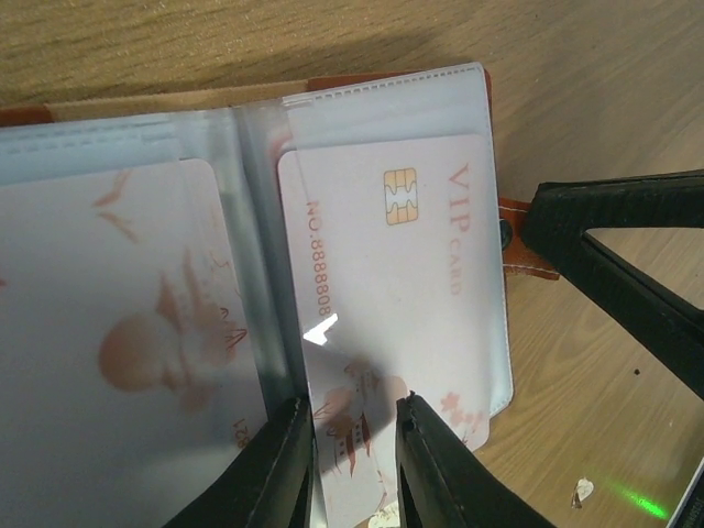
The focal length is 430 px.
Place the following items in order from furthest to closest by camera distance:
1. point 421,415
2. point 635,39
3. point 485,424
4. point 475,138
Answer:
point 635,39 → point 485,424 → point 475,138 → point 421,415

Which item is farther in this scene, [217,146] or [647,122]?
[647,122]

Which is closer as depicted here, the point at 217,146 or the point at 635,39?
the point at 217,146

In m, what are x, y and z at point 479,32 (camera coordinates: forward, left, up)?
(0.117, -0.035, 0.065)

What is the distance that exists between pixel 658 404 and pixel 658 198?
7.46 inches

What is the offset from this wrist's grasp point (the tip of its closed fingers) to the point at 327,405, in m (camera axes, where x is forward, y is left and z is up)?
(-0.006, 0.006, 0.006)

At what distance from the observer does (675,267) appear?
0.223 m

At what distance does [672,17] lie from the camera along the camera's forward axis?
18.1 centimetres

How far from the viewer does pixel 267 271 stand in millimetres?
80

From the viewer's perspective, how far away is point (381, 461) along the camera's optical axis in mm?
102

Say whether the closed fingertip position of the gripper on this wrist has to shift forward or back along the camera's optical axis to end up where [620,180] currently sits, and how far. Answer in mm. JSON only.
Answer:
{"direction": "forward", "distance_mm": 19}

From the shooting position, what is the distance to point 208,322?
0.073 meters

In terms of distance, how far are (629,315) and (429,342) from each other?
54mm

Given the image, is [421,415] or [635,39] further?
[635,39]

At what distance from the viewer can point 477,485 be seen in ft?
0.189

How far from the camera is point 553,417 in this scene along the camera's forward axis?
17.0cm

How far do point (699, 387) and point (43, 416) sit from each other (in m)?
0.134

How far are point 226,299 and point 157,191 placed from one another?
0.068 ft

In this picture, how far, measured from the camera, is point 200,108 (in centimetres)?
7.9

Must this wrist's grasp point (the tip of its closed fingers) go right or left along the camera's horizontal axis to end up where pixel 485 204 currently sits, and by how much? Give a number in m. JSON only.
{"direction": "right", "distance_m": 0.033}

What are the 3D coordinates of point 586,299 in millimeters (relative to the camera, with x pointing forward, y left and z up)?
(172, -95, -12)

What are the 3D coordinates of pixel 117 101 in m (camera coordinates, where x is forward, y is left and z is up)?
(0.071, 0.039, 0.028)

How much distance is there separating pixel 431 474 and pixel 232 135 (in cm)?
6.3

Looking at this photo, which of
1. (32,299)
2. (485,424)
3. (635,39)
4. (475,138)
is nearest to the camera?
(32,299)

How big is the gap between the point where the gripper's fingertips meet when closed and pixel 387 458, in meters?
0.016

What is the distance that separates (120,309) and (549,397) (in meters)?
0.157

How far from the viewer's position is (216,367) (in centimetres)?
7.5
